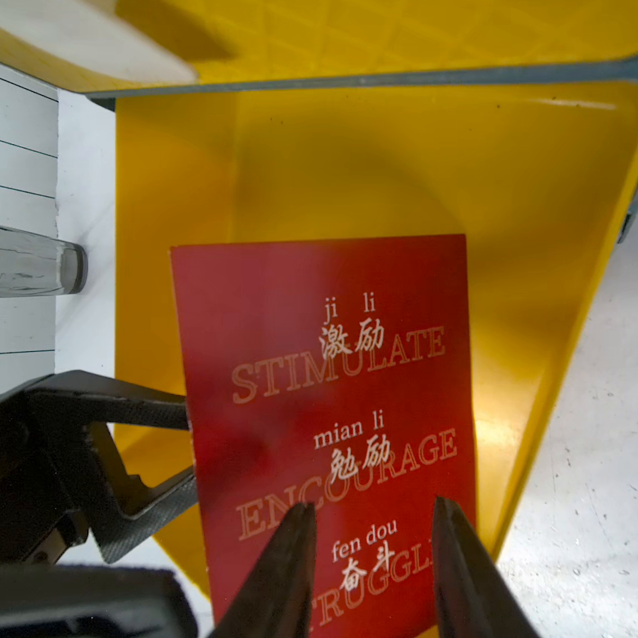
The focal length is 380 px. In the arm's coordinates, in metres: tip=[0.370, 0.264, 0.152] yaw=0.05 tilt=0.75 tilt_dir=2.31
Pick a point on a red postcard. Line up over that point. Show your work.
Red postcard: pixel (323, 330)
Where the gripper would land: (498, 427)
Error right in the picture ≈ -0.023 m
Error up in the picture ≈ 0.045 m
Picture right, in the arm's axes = (cos(yaw), sin(yaw)) = (cos(0.05), sin(0.05)) = (0.999, 0.050)
Picture up, in the arm's axes = (-sin(yaw), cos(yaw)) = (-0.050, 0.999)
Move = error right * picture right + error up * picture up = -0.023 * (0.999, 0.050) + 0.045 * (-0.050, 0.999) = (-0.025, 0.044) m
Goal = tip + move = (0.370, 0.264) + (-0.025, 0.044) = (0.345, 0.308) m
Length of the move = sqrt((-0.025)^2 + 0.044^2) = 0.051 m
Already lined up (within 0.02 m)? 0.051 >= 0.02, so no
